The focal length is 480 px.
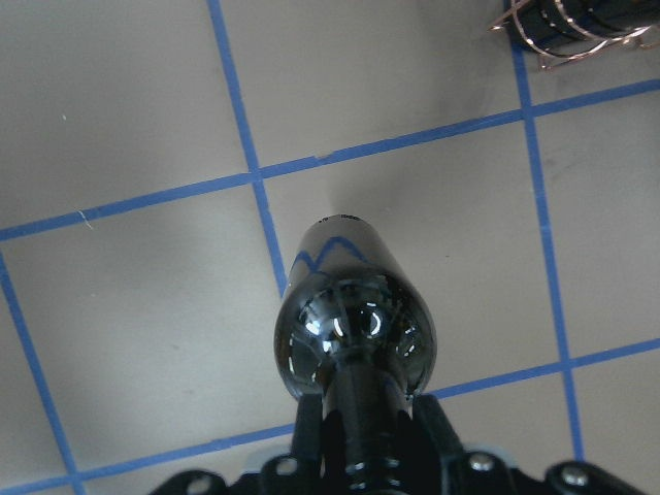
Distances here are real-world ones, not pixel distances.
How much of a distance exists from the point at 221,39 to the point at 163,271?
0.682ft

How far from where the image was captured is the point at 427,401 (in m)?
0.150

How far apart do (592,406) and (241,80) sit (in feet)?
1.478

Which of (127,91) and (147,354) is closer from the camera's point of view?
(127,91)

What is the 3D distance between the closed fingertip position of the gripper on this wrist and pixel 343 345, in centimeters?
3.1

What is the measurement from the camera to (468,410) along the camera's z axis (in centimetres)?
46.5

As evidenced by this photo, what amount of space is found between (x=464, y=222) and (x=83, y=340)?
0.366 metres

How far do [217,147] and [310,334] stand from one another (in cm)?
27.1

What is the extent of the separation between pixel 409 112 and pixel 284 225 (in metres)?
0.148

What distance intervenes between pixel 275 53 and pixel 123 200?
0.605 ft

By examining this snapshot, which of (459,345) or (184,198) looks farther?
(459,345)

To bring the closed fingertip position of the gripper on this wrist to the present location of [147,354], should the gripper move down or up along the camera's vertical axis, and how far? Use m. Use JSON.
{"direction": "down", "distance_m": 0.041}

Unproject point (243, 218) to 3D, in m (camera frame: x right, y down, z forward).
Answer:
(-0.079, -0.026, 0.428)

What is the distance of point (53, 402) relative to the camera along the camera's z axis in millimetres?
450

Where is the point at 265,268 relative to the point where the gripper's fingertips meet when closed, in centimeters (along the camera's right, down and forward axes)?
(-7.2, -3.8, 27.6)

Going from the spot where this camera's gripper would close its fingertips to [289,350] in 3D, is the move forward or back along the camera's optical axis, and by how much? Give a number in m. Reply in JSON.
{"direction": "forward", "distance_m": 0.041}

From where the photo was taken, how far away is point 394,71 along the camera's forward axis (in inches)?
16.25

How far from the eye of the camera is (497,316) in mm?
451

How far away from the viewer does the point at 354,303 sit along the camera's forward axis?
19.2cm

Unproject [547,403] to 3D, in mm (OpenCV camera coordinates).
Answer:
(209, 152, 467)

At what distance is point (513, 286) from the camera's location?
0.447m

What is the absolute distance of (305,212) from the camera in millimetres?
429

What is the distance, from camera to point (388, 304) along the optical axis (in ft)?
0.639

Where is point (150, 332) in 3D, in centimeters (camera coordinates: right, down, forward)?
(-16.8, 7.8, 44.2)

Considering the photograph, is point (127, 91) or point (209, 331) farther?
point (209, 331)
